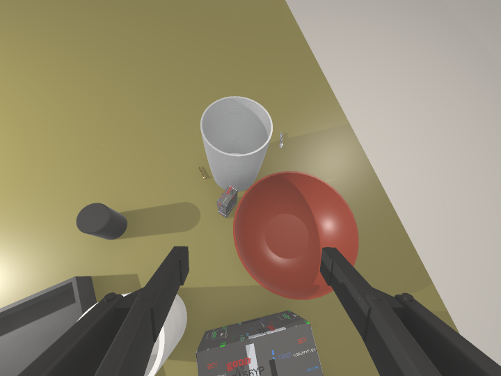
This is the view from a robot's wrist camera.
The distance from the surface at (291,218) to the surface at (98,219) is 293mm.
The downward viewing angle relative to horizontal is 68°.
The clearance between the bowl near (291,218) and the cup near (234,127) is 12mm.
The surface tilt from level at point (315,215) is 41°.
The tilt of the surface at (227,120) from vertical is 1°.
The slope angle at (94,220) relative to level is 0°.
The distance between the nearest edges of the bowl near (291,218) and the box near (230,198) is 11mm.
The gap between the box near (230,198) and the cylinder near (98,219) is 148mm.
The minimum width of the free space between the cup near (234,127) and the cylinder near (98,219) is 155mm.
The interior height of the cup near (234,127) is 137mm.
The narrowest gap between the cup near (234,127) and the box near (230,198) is 9mm.
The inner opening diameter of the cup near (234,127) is 89mm.
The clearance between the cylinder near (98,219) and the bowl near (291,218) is 172mm.
